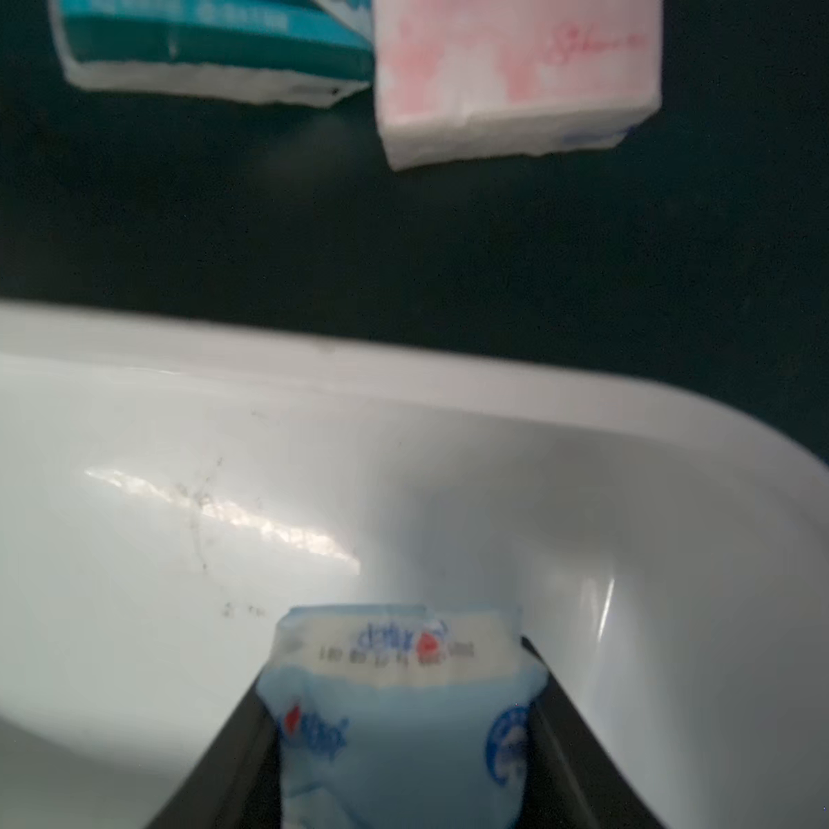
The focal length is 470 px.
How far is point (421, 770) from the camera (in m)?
0.07
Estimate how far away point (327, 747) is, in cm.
6.7
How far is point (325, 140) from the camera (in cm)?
11.6
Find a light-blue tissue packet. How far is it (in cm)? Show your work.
Position in the image: (395, 692)
Opposite edges: (273, 717), (526, 717)
Apparent size = 526 − 273 = 253 px
Real size ≈ 3.8 cm
Distance = focal length × real size / apparent size = 470 × 3.8 / 253 = 7.1 cm
